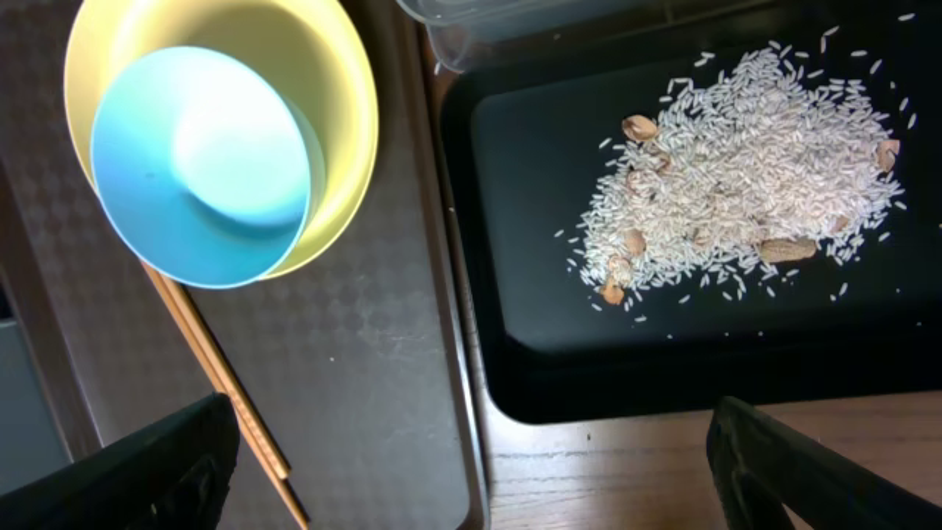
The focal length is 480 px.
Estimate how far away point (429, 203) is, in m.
0.277
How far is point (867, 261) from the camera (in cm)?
25.4
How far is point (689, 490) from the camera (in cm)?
30.5
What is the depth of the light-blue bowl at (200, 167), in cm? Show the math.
Actual span ≈ 11.4 cm
Opposite edges: (126, 242), (276, 92)
Span in the image = √((276 − 126)² + (242 − 92)²) = 212 px
Distance = focal length × actual span / span in the image = 480 × 11.4 / 212 = 25.8 cm
